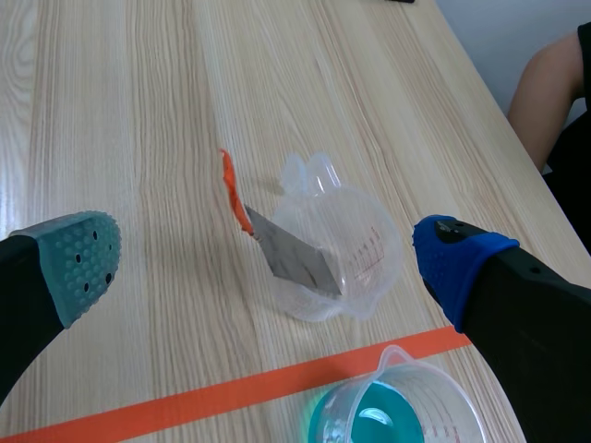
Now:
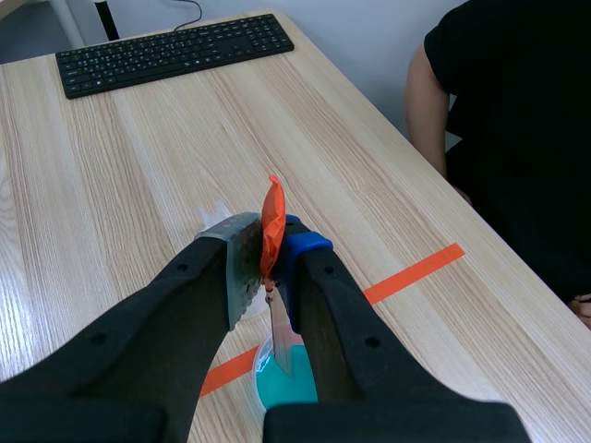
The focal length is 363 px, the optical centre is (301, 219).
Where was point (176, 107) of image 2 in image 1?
[266, 21]
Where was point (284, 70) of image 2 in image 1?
[399, 22]
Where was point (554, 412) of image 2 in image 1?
out of view
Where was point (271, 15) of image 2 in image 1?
out of view
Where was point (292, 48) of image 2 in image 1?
[412, 1]
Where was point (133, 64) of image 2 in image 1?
out of view
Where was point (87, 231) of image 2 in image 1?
[122, 138]
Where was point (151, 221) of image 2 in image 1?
[208, 152]
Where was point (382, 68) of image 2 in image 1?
[488, 61]
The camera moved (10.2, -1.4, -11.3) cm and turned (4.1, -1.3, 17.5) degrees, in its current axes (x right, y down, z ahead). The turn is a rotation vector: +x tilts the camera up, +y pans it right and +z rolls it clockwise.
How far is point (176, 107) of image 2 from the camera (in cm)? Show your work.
In image 1: (266, 21)
Lens distortion: small
Without the rotation = (266, 21) rotated by (-4.1, 1.3, -17.5) degrees = (223, 71)
Shift in x = 223 - 176 = 47 px
Pixels from centre = 223 - 301 = -78 px
Depth = (focal length · move right - pixels from centre · move ahead) / shift = (363 · 10.2 - (-78) · (-11.3)) / 47 = (3702.6 - 881.4) / 47 = 2821.2 / 47 = 60.0 cm
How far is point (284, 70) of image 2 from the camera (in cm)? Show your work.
In image 1: (399, 22)
Lens distortion: small
Without the rotation = (399, 22) rotated by (-4.1, 1.3, -17.5) degrees = (346, 33)
Shift in x = 346 - 284 = 62 px
Pixels from centre = 346 - 301 = 45 px
Depth = (focal length · move right - pixels from centre · move ahead) / shift = (363 · 10.2 - 45 · (-11.3)) / 62 = (3702.6 - (-508.5)) / 62 = 4211.1 / 62 = 67.9 cm
